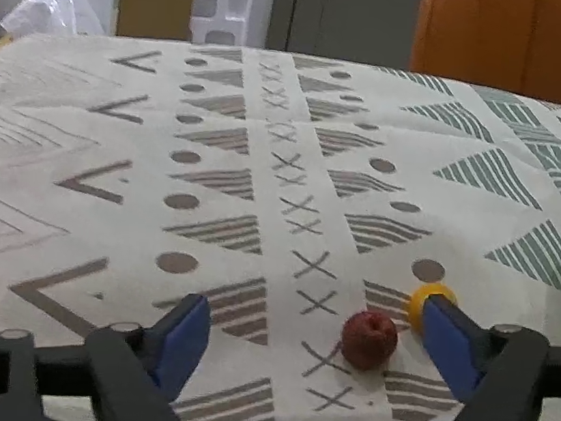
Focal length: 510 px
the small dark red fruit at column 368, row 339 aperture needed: 0.024 m.
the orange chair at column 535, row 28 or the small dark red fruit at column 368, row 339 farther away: The orange chair.
